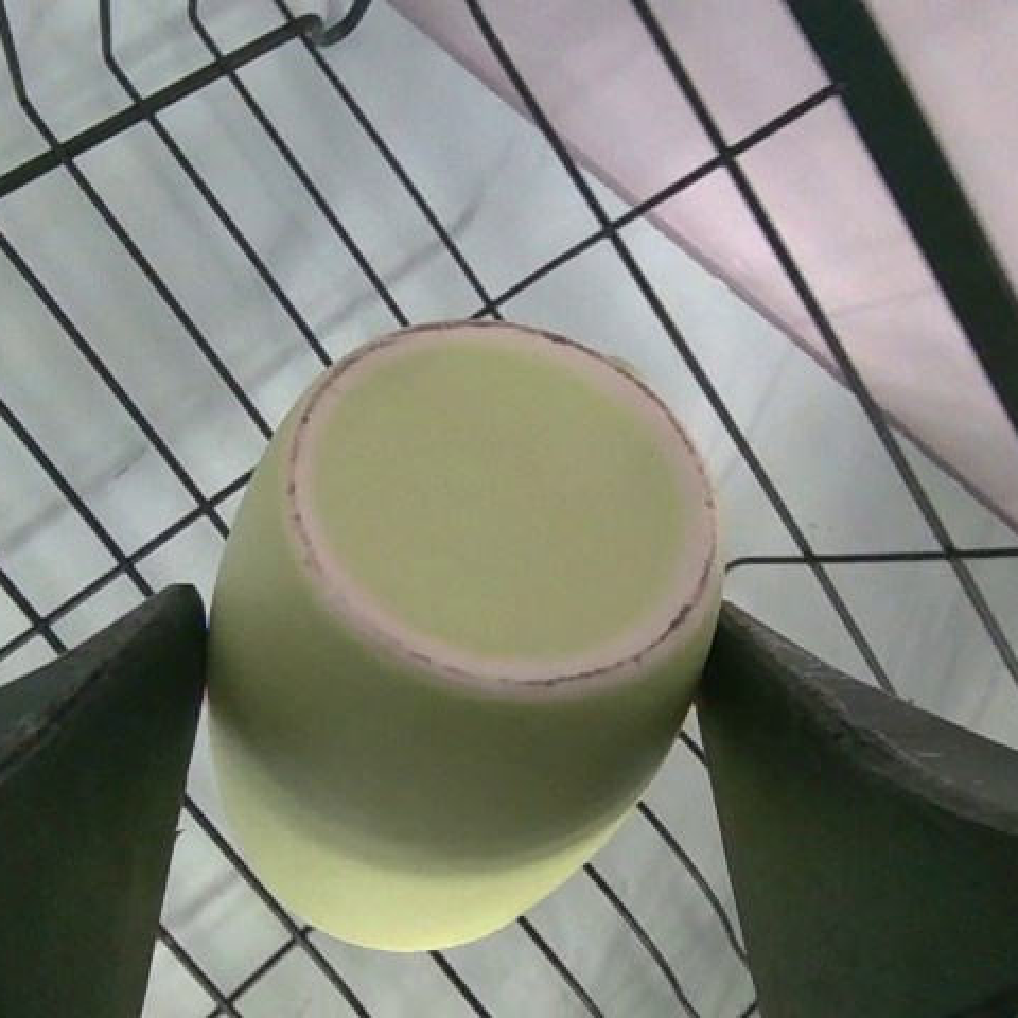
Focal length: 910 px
Side to side, the width of the pale green cup near [461, 609] is about 6.1 cm.
